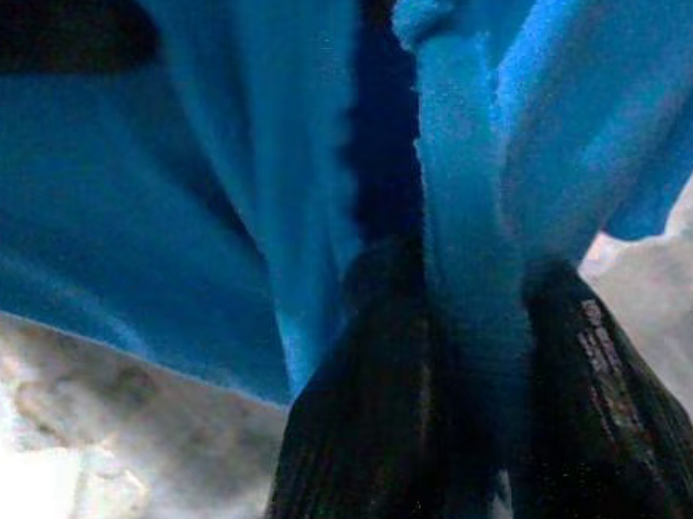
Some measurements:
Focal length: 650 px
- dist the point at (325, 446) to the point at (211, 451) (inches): 28
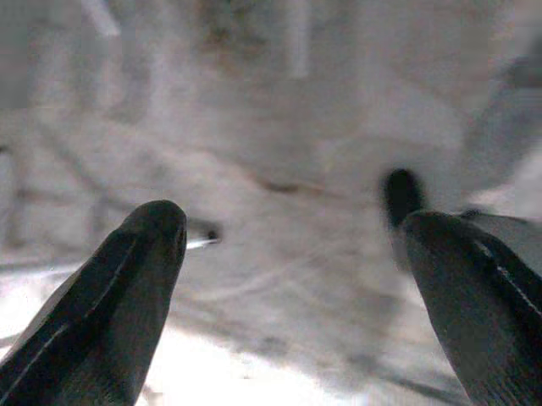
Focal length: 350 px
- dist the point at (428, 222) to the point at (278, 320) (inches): 25
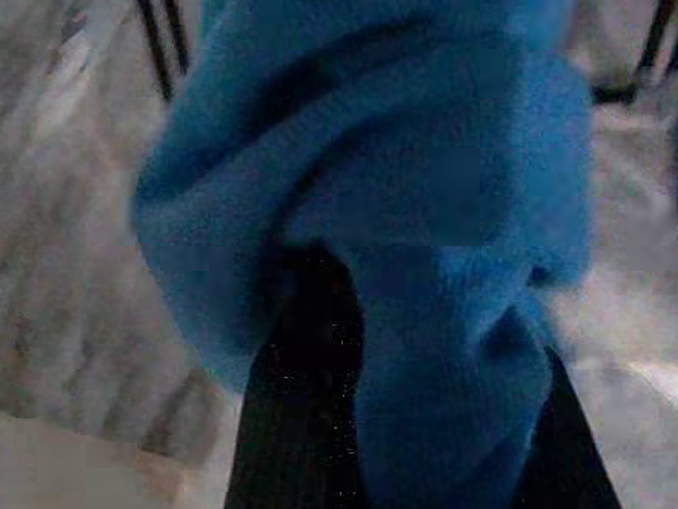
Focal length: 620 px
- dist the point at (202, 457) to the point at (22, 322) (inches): 10
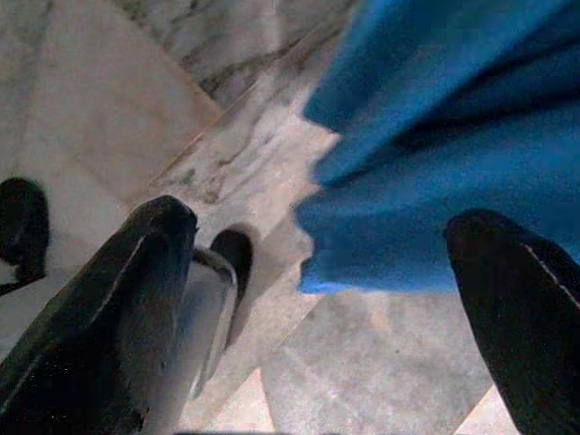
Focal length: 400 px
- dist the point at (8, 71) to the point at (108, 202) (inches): 9
